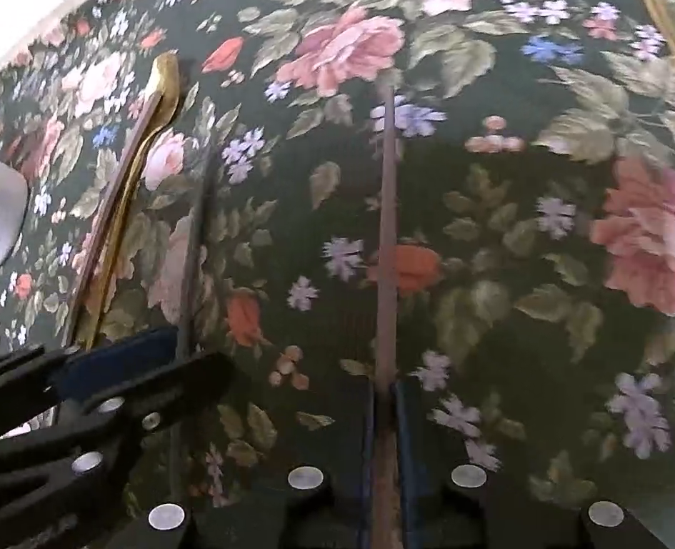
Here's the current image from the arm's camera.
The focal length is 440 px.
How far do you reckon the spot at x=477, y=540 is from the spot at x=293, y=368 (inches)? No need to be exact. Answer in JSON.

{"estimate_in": 4}

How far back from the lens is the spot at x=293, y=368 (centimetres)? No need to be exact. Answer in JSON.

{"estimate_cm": 15}

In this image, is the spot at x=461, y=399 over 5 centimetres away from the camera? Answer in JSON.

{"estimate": true}

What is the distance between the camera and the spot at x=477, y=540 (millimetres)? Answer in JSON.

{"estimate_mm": 62}

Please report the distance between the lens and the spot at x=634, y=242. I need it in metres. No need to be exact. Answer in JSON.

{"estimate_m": 0.12}

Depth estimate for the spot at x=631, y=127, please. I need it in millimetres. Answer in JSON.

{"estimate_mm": 132}

